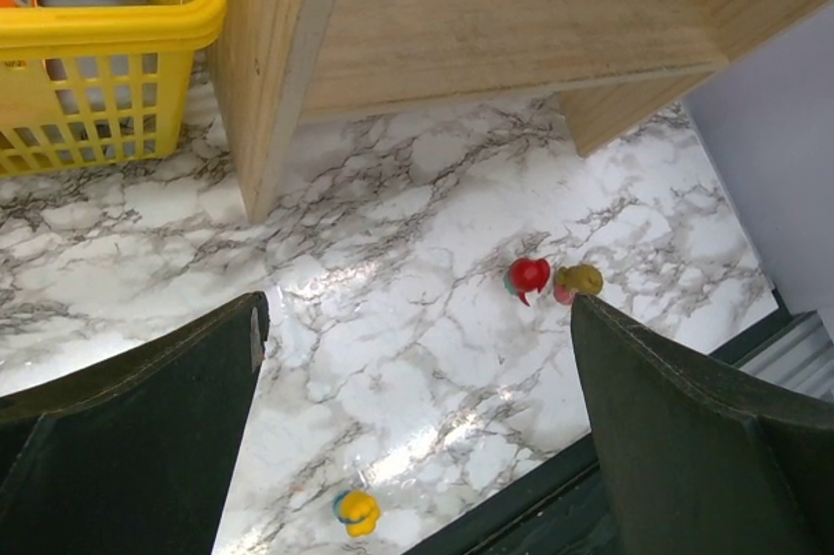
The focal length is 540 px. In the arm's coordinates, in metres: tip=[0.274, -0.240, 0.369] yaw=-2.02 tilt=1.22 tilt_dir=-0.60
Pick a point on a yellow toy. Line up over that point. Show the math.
Yellow toy: at (356, 507)
Where the gripper would land: (276, 377)
Gap right in the picture: about 0.063 m
Gap up in the picture: about -0.098 m
Picture right, in the arm's axes = (cos(yaw), sin(yaw)) = (cos(-2.02), sin(-2.02)) = (-0.434, -0.901)
Picture up, in the arm's axes = (-sin(yaw), cos(yaw)) = (0.901, -0.434)
Move = gap right * picture right + gap up * picture up = 0.063 * (-0.434, -0.901) + (-0.098) * (0.901, -0.434) = (-0.116, -0.014) m
Goal = tip + move = (0.274, -0.240) + (-0.116, -0.014) = (0.158, -0.254) m
Length of the move = sqrt((-0.116)^2 + (-0.014)^2) = 0.117 m
Lined up before the move (within 0.02 m)? 0.117 >= 0.02, so no
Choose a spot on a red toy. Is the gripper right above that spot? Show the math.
Red toy: at (527, 276)
Where the gripper would land: (276, 377)
Gap right in the picture: about 0.221 m
Gap up in the picture: about 0.098 m
Picture right, in the arm's axes = (cos(yaw), sin(yaw)) = (cos(-2.02), sin(-2.02)) = (-0.434, -0.901)
Picture up, in the arm's axes = (-sin(yaw), cos(yaw)) = (0.901, -0.434)
Move = gap right * picture right + gap up * picture up = 0.221 * (-0.434, -0.901) + 0.098 * (0.901, -0.434) = (-0.008, -0.242) m
Goal = tip + move = (0.274, -0.240) + (-0.008, -0.242) = (0.266, -0.482) m
Length of the move = sqrt((-0.008)^2 + (-0.242)^2) = 0.242 m
Lined up (within 0.02 m)? 0.242 >= 0.02, so no
